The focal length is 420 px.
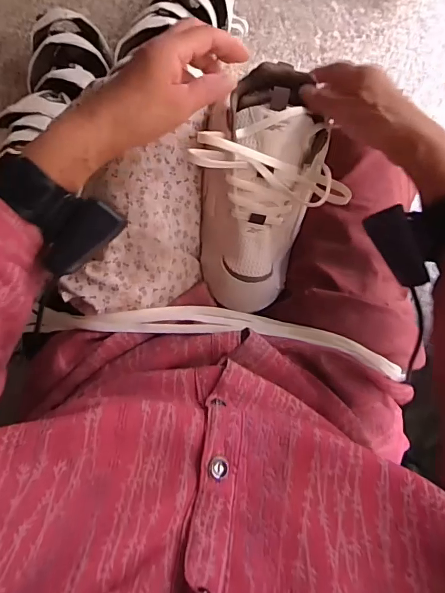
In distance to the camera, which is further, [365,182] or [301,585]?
[365,182]

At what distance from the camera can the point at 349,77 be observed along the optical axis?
0.375 m

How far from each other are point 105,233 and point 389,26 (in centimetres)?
90.4

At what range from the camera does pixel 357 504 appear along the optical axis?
25.4 centimetres

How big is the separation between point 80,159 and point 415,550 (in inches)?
12.59

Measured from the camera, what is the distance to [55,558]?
0.212m

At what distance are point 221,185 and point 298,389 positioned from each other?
0.204m

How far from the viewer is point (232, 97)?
406 mm

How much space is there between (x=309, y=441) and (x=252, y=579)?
8.3 centimetres

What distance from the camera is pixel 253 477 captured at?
0.260 m

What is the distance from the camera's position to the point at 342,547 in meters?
0.235

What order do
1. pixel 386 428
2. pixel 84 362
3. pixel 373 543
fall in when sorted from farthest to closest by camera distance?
1. pixel 386 428
2. pixel 84 362
3. pixel 373 543

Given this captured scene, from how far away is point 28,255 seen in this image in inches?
12.57

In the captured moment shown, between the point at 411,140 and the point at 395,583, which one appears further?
the point at 411,140

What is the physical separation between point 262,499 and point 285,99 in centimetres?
33.4

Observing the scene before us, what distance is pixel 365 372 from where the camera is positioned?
420mm

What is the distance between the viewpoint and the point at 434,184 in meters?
0.327

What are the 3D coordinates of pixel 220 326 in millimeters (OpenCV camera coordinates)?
(-2, 28, 406)

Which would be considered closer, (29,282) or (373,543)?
(373,543)

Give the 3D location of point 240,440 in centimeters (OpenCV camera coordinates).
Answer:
(1.1, 8.9, 26.5)

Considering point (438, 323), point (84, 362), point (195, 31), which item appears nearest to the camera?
point (195, 31)

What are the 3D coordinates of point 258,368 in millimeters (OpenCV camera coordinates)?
(31, 63, 371)

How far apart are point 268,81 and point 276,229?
0.144 meters
